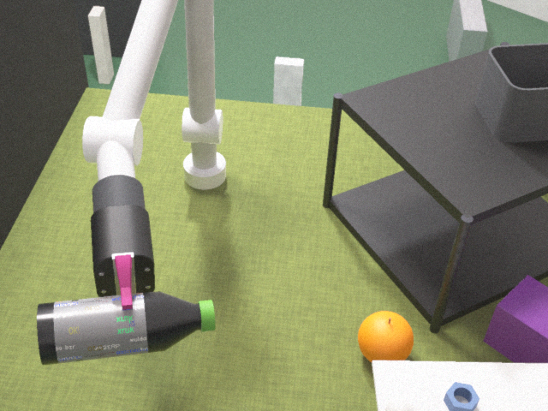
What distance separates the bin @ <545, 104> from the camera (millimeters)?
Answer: 924
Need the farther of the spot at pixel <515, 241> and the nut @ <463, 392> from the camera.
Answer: spot at pixel <515, 241>
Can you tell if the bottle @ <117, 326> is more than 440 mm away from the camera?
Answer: yes
